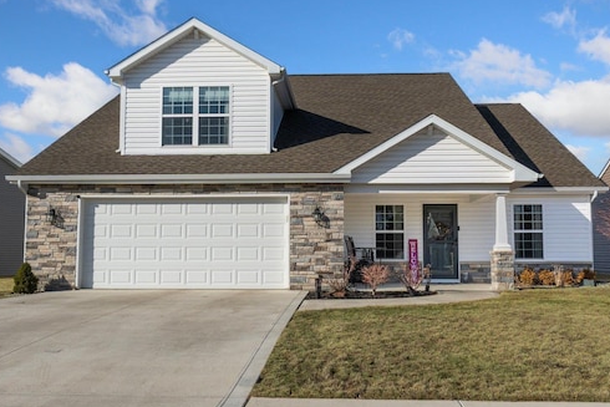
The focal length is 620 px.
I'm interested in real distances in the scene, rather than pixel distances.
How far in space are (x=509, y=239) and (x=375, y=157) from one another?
5106mm

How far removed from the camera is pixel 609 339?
8806 mm

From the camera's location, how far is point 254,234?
15.5 meters

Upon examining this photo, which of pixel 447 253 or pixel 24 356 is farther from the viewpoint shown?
pixel 447 253

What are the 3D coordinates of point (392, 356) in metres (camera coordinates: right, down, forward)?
(1.11, 1.92, 7.89)

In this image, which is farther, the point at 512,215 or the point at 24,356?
the point at 512,215

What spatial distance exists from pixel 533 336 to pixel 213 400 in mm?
4911

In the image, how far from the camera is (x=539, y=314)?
1088 centimetres

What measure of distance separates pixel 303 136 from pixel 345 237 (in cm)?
304

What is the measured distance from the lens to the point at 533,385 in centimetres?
682

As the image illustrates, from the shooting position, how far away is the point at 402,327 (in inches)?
377

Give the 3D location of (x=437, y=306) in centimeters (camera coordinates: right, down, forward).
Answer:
(253, 197, 1189)

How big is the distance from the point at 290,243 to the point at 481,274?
19.4ft

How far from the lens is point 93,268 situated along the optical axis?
15.7 m

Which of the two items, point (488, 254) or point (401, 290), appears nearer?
point (401, 290)

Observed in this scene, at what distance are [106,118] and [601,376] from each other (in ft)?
51.4

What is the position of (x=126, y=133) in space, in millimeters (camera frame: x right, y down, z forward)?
(-4730, -1852, 16545)

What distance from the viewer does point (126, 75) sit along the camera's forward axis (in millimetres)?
16486

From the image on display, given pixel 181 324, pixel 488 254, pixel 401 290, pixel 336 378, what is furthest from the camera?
pixel 488 254

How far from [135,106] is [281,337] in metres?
9.68

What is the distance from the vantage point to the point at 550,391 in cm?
661

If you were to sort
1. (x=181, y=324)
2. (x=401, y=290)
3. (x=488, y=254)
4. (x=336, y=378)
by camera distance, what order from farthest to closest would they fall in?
1. (x=488, y=254)
2. (x=401, y=290)
3. (x=181, y=324)
4. (x=336, y=378)

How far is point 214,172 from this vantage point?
1525cm
